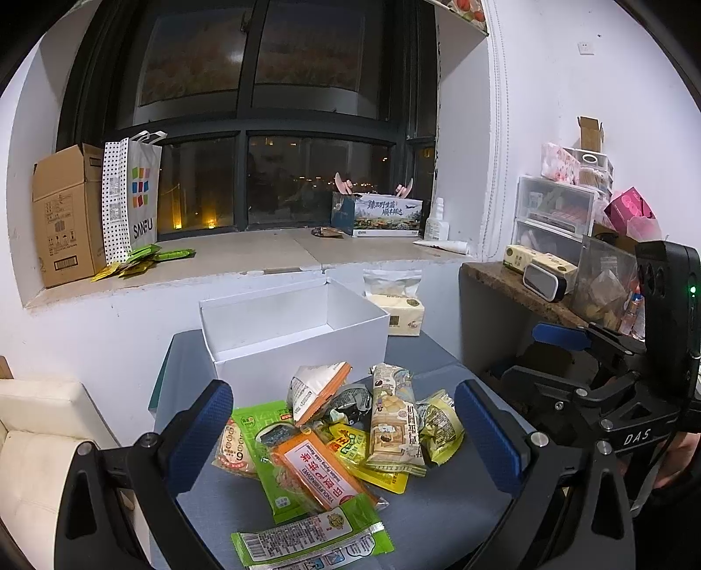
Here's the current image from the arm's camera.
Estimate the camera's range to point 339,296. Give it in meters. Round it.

0.56

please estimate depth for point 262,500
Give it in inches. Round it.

10

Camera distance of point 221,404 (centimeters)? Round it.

9

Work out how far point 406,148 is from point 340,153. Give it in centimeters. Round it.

32

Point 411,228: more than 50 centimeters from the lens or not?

Yep.

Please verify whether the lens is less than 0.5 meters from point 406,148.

Nope.

